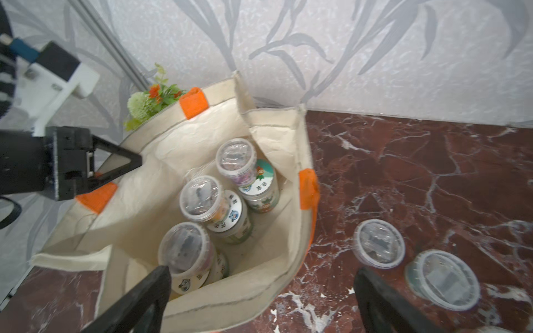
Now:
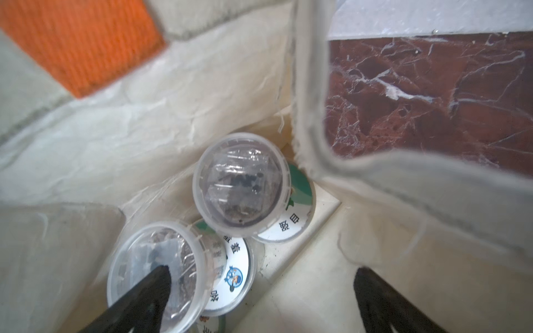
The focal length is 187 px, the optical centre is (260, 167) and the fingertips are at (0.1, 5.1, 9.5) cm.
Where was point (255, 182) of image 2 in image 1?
[241, 156]
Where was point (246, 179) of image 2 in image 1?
[237, 155]
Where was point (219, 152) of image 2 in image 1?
[228, 145]
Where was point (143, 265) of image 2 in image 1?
[193, 194]
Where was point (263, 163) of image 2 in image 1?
[245, 149]
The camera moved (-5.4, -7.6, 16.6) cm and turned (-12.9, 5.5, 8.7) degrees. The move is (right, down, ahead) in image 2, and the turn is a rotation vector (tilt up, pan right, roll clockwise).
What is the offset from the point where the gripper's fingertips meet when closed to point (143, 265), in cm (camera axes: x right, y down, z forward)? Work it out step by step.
Same point in image 1: (193, 194)
Lens distortion: small
Without the rotation = (193, 194) rotated by (12.9, -5.5, -8.7) degrees = (175, 164)
Shift in y = 164 − 265 = -101 px
Pixels from centre = 164 − 167 = -3 px
Depth = (focal length × move down − pixels from centre × move ahead) / shift = (187 × (-7.6) − (-3) × 16.6) / (-101) = (-1421.2 − (-49.8)) / (-101) = -1371.4 / (-101) = 13.6 cm
Right of the camera ≈ -8.5 cm
Down from the camera ≈ 6.6 cm
From the fingertips = (right, down, depth) − fingertips = (-8.5, 6.6, 13.6) − (0.1, 5.1, 9.5) = (-8.6, 1.5, 4.1) cm
Between the fingers? no
